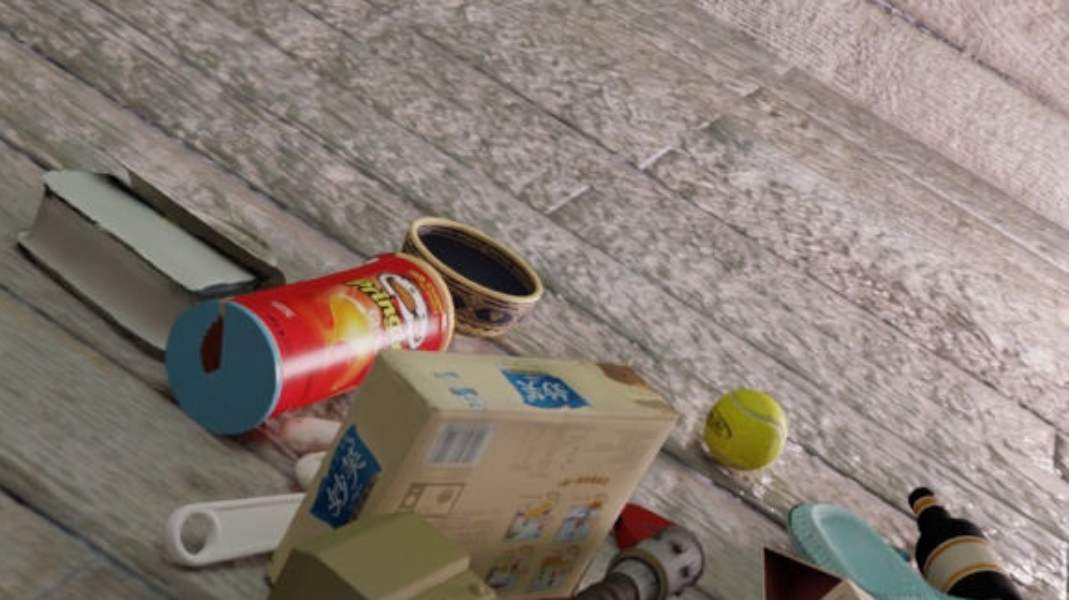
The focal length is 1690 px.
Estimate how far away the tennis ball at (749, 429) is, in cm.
135.2
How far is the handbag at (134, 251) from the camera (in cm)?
113.2
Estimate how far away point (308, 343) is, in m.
1.052
